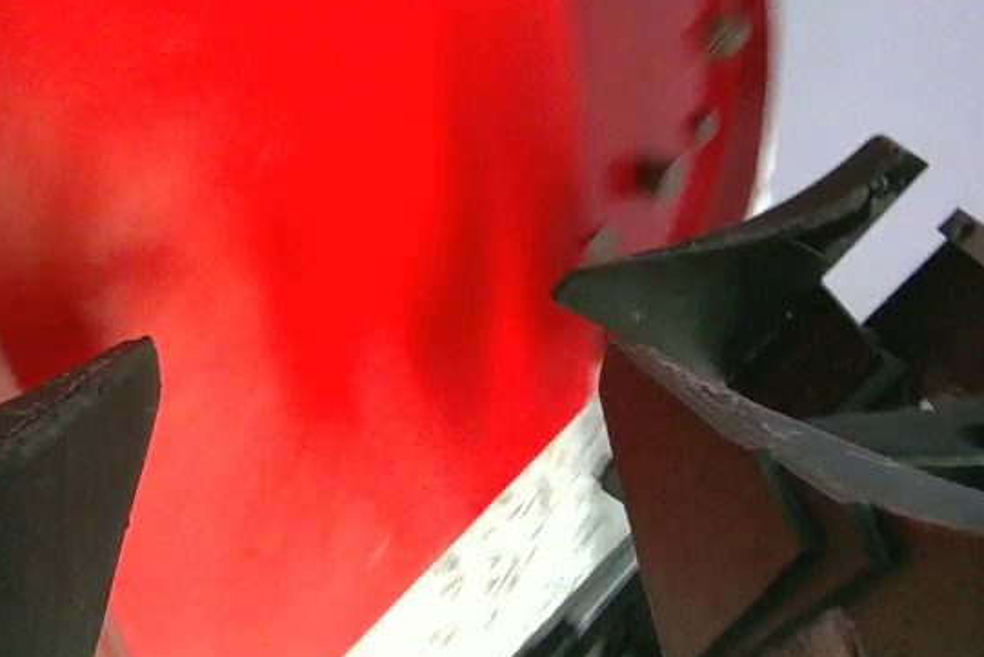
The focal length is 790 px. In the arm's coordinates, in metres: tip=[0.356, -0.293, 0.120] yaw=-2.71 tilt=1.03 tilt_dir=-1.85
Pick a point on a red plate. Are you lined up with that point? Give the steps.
Red plate: pixel (199, 30)
Where the gripper would land if lowered vertically: (246, 326)
Offset right in the picture ≈ -0.012 m
Offset up in the picture ≈ 0.064 m
Picture right, in the arm's axes = (cos(yaw), sin(yaw)) = (cos(-2.71), sin(-2.71)) = (-0.908, -0.418)
Picture up, in the arm's axes = (-sin(yaw), cos(yaw)) = (0.418, -0.908)
Move = offset right · picture right + offset up · picture up = -0.012 · (-0.908, -0.418) + 0.064 · (0.418, -0.908) = (0.038, -0.053) m
Goal = tip + move = (0.356, -0.293) + (0.038, -0.053) = (0.394, -0.346) m
Length of the move = √(0.038² + (-0.053)²) = 0.065 m
Lined up (within 0.02 m)? 0.065 ≥ 0.02, so no
